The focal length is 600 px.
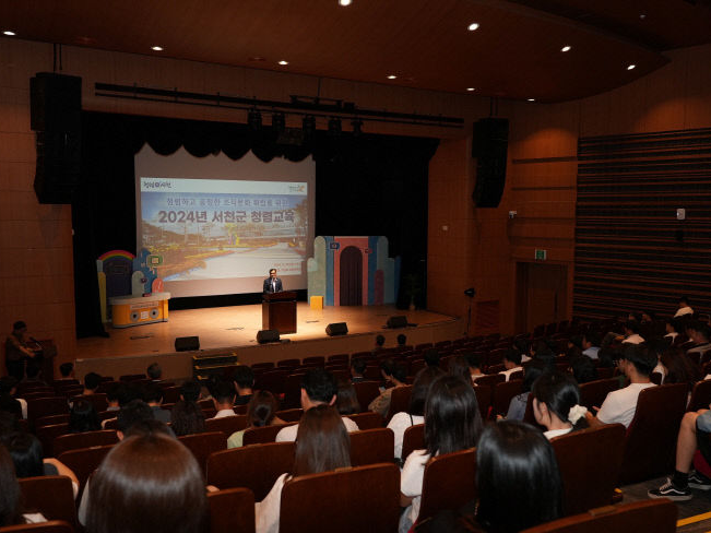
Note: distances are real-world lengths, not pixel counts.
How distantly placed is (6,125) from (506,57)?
8232 mm

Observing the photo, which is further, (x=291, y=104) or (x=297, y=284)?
(x=297, y=284)

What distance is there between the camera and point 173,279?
14351 millimetres

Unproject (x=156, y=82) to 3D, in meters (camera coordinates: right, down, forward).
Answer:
(-3.51, -3.25, 10.67)

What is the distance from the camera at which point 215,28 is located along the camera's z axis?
852cm

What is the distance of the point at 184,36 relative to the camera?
891cm

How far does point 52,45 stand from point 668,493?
10452 mm

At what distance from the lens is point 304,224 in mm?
15781

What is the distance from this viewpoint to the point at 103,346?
11396mm

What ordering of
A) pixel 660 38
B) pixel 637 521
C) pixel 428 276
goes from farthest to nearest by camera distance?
pixel 428 276, pixel 660 38, pixel 637 521

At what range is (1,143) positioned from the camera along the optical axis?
968 cm

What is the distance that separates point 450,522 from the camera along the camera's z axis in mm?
1676

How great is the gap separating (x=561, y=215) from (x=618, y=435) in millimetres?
11872

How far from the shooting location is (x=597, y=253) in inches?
523

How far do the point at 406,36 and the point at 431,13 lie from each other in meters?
0.93

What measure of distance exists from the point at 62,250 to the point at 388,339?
655cm

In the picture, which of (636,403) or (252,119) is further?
(252,119)

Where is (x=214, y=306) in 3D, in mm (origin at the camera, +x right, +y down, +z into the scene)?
(-3618, 1026, 15488)

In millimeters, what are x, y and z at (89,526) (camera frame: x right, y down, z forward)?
(-676, 661, 1534)

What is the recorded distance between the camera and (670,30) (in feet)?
33.9

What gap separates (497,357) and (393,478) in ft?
20.3

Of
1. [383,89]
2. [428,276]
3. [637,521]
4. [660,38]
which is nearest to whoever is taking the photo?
[637,521]

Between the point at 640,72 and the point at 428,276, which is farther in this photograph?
the point at 428,276
